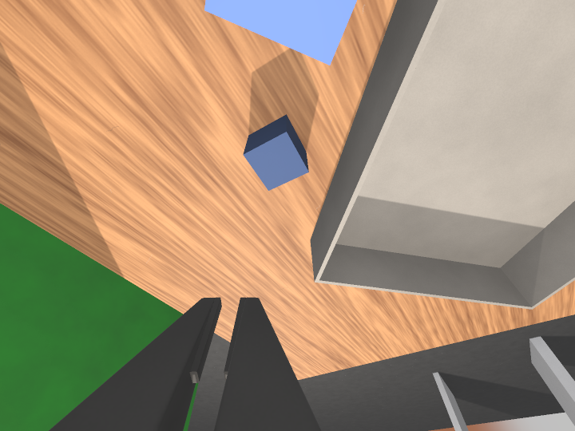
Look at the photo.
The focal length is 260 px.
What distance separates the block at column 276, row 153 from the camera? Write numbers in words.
fourteen centimetres

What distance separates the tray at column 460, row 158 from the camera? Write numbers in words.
seventeen centimetres

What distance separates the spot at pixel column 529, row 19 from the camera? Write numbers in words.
twelve centimetres

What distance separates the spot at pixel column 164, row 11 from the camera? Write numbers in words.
twelve centimetres

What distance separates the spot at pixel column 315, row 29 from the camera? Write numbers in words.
eleven centimetres

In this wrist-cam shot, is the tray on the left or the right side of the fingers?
right

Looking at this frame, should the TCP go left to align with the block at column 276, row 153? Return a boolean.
false

